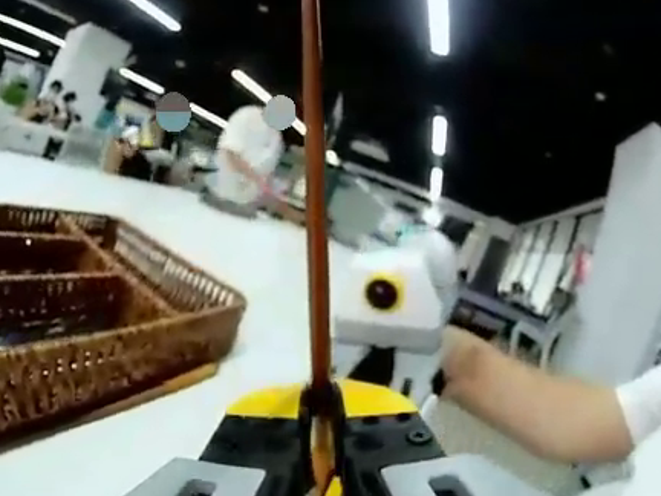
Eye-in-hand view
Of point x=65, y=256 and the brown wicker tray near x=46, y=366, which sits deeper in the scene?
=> point x=65, y=256
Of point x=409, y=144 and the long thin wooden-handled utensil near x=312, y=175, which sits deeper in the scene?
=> point x=409, y=144
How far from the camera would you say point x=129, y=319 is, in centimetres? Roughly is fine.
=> approx. 23 centimetres
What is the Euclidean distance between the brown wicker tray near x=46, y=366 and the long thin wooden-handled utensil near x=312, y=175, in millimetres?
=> approx. 153 millimetres
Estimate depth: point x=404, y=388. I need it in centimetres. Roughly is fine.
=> approx. 18 centimetres
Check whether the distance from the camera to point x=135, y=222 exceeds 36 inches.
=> no
